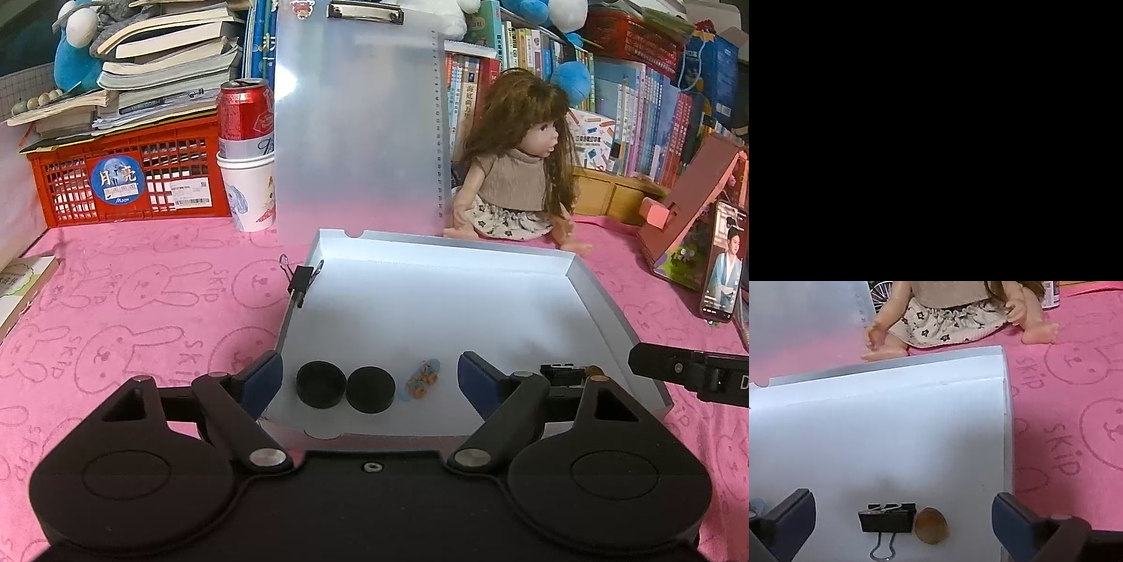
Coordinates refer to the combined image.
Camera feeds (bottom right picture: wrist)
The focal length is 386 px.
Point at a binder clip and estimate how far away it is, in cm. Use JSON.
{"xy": [886, 520], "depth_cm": 23.5}
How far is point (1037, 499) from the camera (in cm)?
23.3
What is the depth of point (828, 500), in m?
0.278
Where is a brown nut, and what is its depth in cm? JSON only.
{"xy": [930, 525], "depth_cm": 22.1}
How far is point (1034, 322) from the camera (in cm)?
37.9
